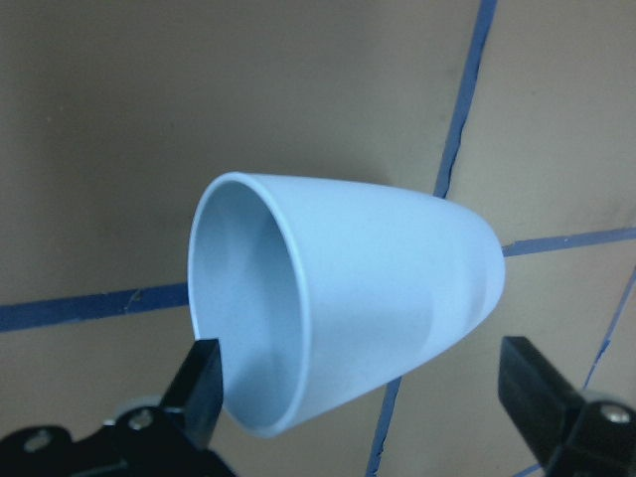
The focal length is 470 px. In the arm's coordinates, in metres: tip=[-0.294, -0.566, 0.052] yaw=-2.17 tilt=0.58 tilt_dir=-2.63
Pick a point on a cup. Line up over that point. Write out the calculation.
Cup: pixel (330, 285)
Going straight down, the gripper lands at: (359, 349)
Offset right in the image ~ -0.022 m
Offset up in the image ~ 0.042 m
Image right, in the arm's axes = (cos(yaw), sin(yaw)) = (cos(-2.17), sin(-2.17)) = (-0.564, -0.826)
Image up, in the arm's axes = (-sin(yaw), cos(yaw)) = (0.826, -0.564)
Move = offset right * image right + offset up * image up = -0.022 * (-0.564, -0.826) + 0.042 * (0.826, -0.564) = (0.047, -0.006) m
New position = tip + move = (-0.294, -0.566) + (0.047, -0.006) = (-0.247, -0.572) m
Length of the move = sqrt(0.047**2 + (-0.006)**2) = 0.047 m
Already lined up (within 0.02 m)? 0.047 >= 0.02, so no
